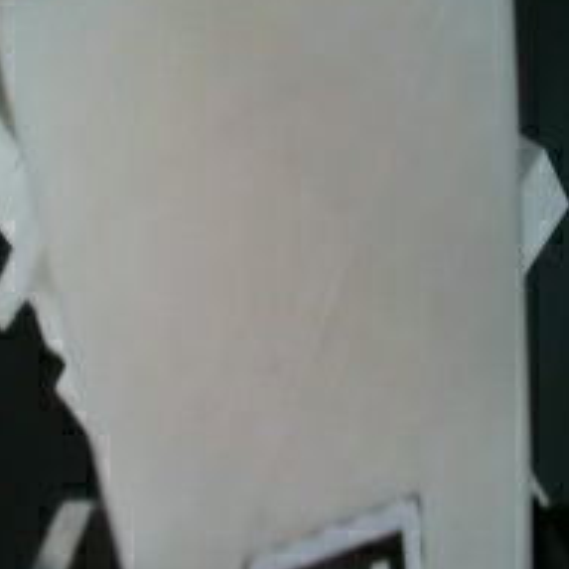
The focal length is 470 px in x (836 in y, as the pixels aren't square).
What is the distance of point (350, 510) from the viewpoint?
0.232 feet

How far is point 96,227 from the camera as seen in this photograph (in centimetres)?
6.0

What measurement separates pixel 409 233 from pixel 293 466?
25 mm

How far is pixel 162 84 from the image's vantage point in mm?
60

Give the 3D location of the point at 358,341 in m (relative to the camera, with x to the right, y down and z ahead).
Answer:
(0.010, 0.004, 0.066)

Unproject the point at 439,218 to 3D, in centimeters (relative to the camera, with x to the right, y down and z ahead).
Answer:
(2.1, -0.5, 6.4)

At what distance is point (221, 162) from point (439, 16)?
0.030m

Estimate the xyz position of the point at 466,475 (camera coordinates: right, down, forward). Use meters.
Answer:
(0.026, 0.015, 0.066)

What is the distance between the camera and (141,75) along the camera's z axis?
5.9 cm

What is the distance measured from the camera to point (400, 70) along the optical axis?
0.200 feet

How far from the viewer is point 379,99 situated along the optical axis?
6.1 centimetres

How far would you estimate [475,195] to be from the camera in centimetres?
6.4

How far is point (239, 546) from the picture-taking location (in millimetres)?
70

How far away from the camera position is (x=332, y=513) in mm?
71

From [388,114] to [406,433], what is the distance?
0.086ft

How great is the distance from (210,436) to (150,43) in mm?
30
